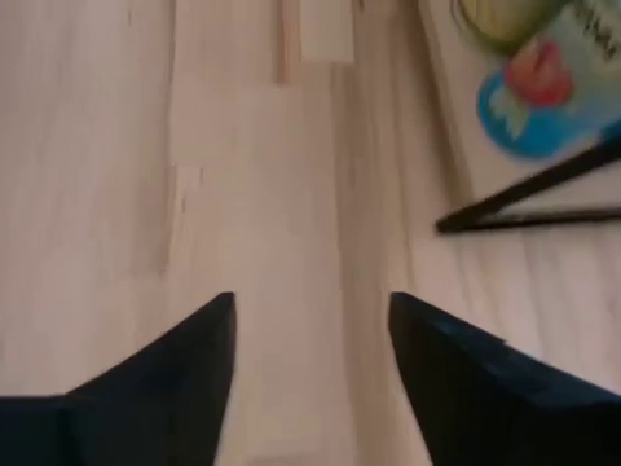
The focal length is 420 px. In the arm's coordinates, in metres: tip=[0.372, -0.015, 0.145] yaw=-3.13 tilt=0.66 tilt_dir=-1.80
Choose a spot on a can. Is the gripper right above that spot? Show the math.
Can: pixel (606, 65)
Where the gripper would land: (250, 335)
Offset right in the image ≈ 0.150 m
Offset up in the image ≈ 0.118 m
Image right, in the arm's axes = (cos(yaw), sin(yaw)) = (cos(-3.13), sin(-3.13)) = (-1.000, -0.012)
Image up, in the arm's axes = (-sin(yaw), cos(yaw)) = (0.012, -1.000)
Move = offset right × image right + offset up × image up = 0.150 × (-1.000, -0.012) + 0.118 × (0.012, -1.000) = (-0.149, -0.120) m
Target = tip + move = (0.372, -0.015) + (-0.149, -0.120) = (0.223, -0.135) m
Distance to move = √((-0.149)² + (-0.120)²) = 0.191 m
Lined up (within 0.02 m)? 0.191 ≥ 0.02, so no
